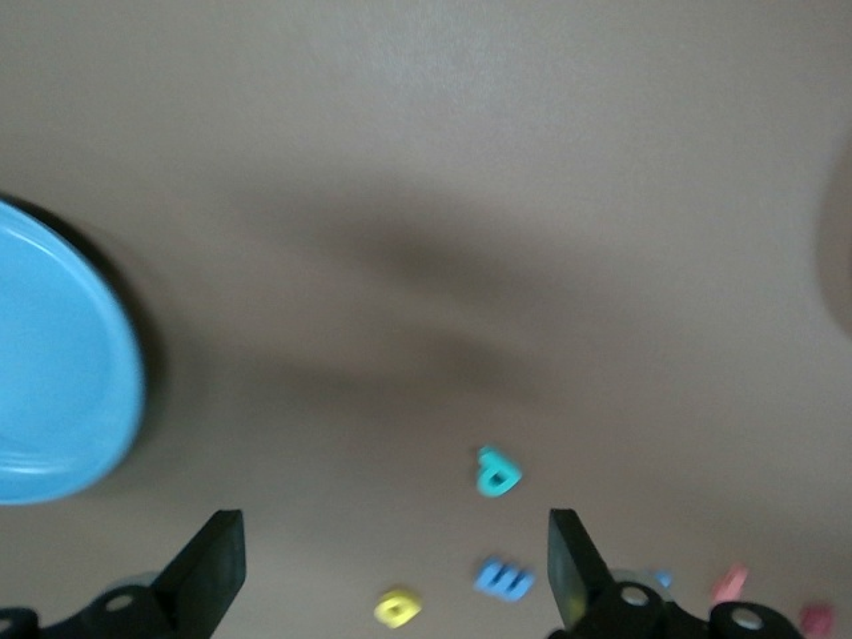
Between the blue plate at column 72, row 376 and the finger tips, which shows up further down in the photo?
the finger tips

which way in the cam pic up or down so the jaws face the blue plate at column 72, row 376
up

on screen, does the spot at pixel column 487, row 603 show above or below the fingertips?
below

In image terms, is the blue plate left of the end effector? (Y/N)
Y

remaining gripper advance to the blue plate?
15 cm

